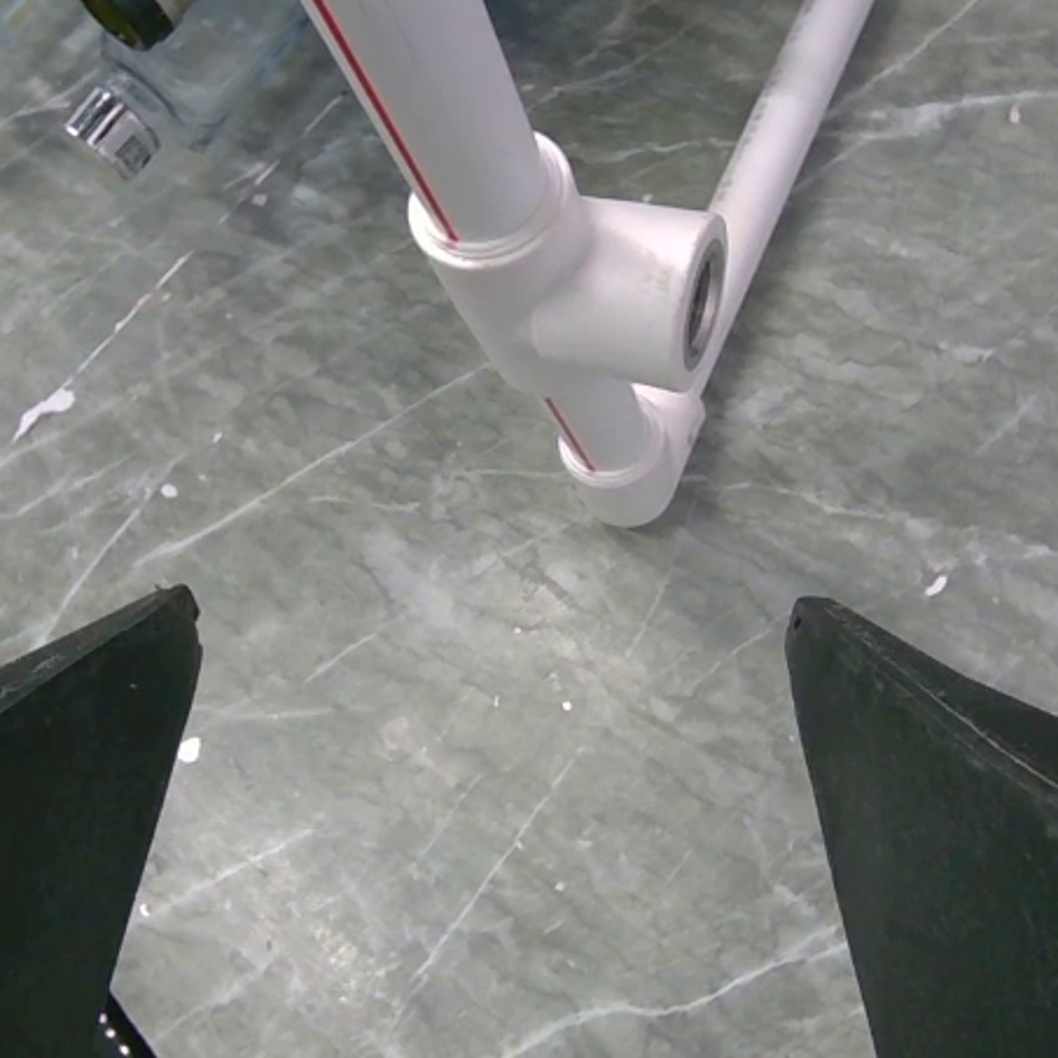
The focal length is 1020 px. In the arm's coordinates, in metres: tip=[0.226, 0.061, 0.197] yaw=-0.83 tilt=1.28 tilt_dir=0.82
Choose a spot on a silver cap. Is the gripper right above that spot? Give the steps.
Silver cap: pixel (103, 122)
Going straight down, the gripper lands at: (664, 782)
Gap right in the picture ≈ -0.191 m
Gap up in the picture ≈ 0.238 m
Picture right, in the arm's axes = (cos(yaw), sin(yaw)) = (cos(-0.83), sin(-0.83)) = (0.675, -0.738)
Picture up, in the arm's axes = (-sin(yaw), cos(yaw)) = (0.738, 0.675)
Move = gap right × picture right + gap up × picture up = -0.191 × (0.675, -0.738) + 0.238 × (0.738, 0.675) = (0.047, 0.302) m
Goal = tip + move = (0.226, 0.061) + (0.047, 0.302) = (0.273, 0.363) m
Distance to move = √(0.047² + 0.302²) = 0.306 m
Lined up (within 0.02 m)? 0.306 ≥ 0.02, so no
